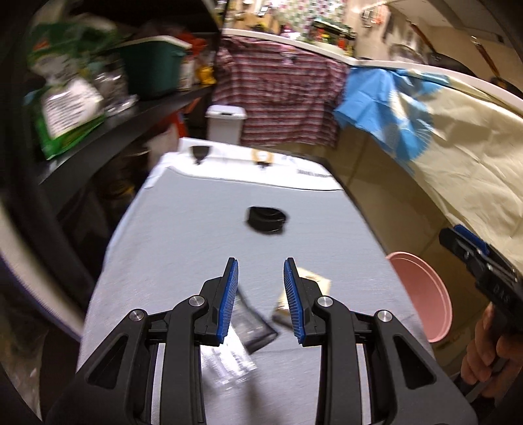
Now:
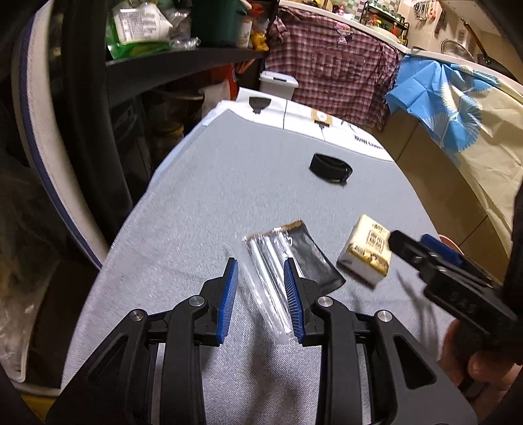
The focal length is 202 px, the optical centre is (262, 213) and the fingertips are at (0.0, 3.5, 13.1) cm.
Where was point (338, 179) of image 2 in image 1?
[274, 229]
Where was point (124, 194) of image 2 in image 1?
[83, 277]
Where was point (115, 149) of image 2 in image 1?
[64, 243]
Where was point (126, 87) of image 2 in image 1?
[65, 187]
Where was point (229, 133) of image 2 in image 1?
[169, 196]
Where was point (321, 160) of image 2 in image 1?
[255, 213]
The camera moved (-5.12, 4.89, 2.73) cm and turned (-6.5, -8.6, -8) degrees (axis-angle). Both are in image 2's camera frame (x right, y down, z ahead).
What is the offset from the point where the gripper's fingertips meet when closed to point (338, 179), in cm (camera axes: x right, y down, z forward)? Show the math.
Match in image 1: (274, 229)
Lens distortion: too large to triangulate
Estimated depth ≈ 30.0 cm
Right of the camera ≈ 12.0 cm
Down from the camera ≈ -5.3 cm
From the fingertips = (right, down, depth) - fingertips = (12.0, -5.3, 30.0) - (0.0, 3.5, 13.1) = (12.0, -8.8, 16.9) cm
Between the fingers? no
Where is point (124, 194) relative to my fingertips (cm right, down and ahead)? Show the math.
Match in image 1: (83, 277)
Lens distortion: too large to triangulate
Estimated depth ≈ 17.3 cm
Right of the camera ≈ -14.3 cm
Down from the camera ≈ -1.9 cm
From the fingertips = (right, down, depth) - fingertips = (-14.3, -1.9, 17.3) - (0.0, 3.5, 13.1) = (-14.3, -5.4, 4.2) cm
Between the fingers? no
